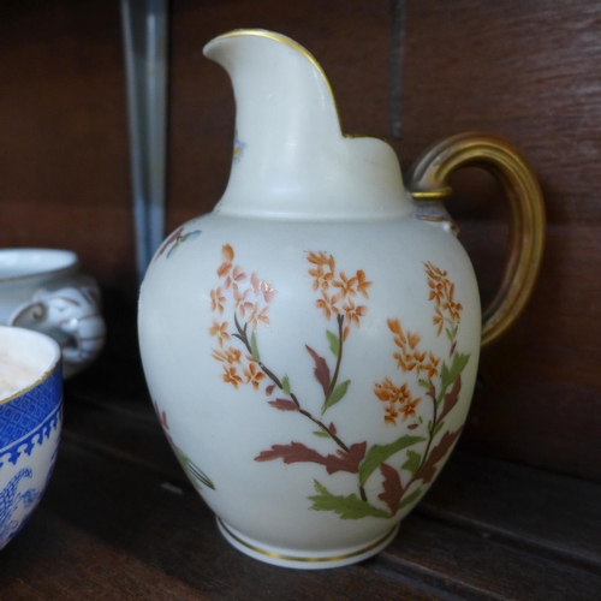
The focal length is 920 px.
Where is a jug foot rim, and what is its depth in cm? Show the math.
Location: (303, 558)
Endpoints: (224, 536), (380, 551)
Size in the image = √((380 − 224)² + (551 − 536)²) = 157 px
True size ≈ 5.0 cm
Depth = focal length × true size ÷ size in the image = 920 × 5.0 ÷ 157 = 29.3 cm
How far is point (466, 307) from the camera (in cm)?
27.6
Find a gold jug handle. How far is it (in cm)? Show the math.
Location: (521, 214)
Endpoints: (458, 135), (525, 303)
Size in the image = √((525 − 458)² + (303 − 135)²) = 181 px
True size ≈ 6.0 cm
Depth = focal length × true size ÷ size in the image = 920 × 6.0 ÷ 181 = 30.5 cm
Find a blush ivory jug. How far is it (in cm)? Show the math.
Location: (322, 319)
Endpoints: (301, 567), (319, 66)
Size in the image = √((319 − 301)² + (567 − 66)²) = 501 px
True size ≈ 14.9 cm
Depth = focal length × true size ÷ size in the image = 920 × 14.9 ÷ 501 = 27.4 cm
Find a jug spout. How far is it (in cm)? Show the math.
Location: (298, 140)
Endpoints: (219, 36), (358, 216)
Size in the image = √((358 − 219)² + (216 − 36)²) = 227 px
True size ≈ 6.9 cm
Depth = focal length × true size ÷ size in the image = 920 × 6.9 ÷ 227 = 28.0 cm
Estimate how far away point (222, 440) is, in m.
0.271
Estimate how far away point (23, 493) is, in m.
0.267
